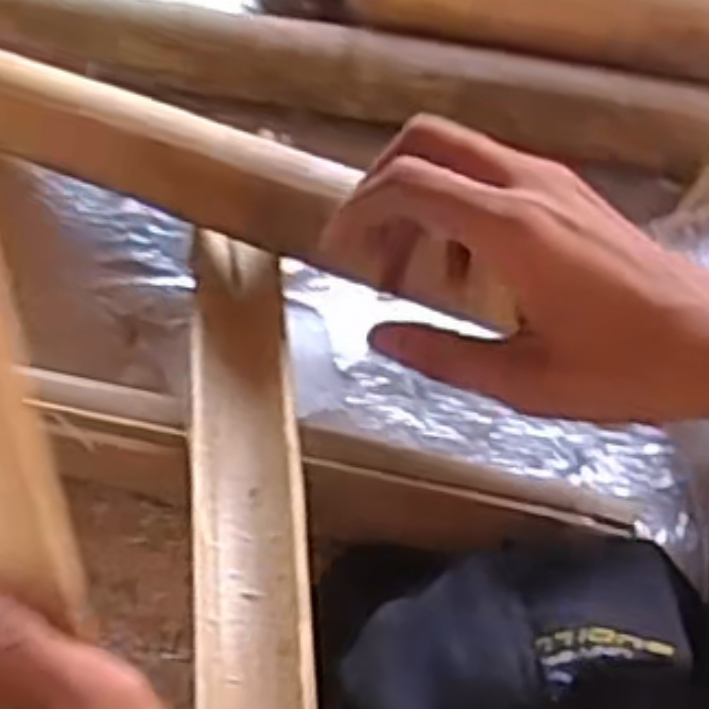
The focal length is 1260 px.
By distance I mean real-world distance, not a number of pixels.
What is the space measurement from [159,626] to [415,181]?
30.6 centimetres

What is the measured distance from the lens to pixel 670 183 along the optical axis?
0.791m

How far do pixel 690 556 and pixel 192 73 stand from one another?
43.6 centimetres

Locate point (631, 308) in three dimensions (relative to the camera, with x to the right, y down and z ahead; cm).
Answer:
(9.8, -1.6, 45.1)

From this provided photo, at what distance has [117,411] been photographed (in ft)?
2.194

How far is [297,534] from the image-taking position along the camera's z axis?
59.5 cm

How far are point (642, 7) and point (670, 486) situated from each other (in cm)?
30.0

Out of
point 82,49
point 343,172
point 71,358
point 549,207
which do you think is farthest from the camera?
point 82,49

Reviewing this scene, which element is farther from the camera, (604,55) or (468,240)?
(604,55)

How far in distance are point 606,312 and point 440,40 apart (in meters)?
0.399

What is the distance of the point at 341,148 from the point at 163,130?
0.164m

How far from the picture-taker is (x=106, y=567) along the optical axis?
2.185ft

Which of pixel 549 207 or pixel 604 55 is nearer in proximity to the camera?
pixel 549 207

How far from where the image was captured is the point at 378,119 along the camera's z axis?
0.817 meters

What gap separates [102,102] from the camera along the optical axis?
2.425 feet

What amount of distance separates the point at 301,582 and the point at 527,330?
17.6 centimetres

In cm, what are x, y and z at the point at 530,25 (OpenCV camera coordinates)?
(10.8, -20.2, 79.6)

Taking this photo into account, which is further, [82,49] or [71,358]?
[82,49]

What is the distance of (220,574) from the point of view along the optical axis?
0.574 m

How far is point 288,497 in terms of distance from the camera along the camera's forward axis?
0.614 m

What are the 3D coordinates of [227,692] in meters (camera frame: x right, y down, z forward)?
(-0.054, 0.143, 0.525)

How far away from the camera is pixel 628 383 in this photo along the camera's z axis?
18.08 inches

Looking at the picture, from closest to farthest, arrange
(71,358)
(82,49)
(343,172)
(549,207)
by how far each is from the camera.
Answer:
(549,207) < (343,172) < (71,358) < (82,49)
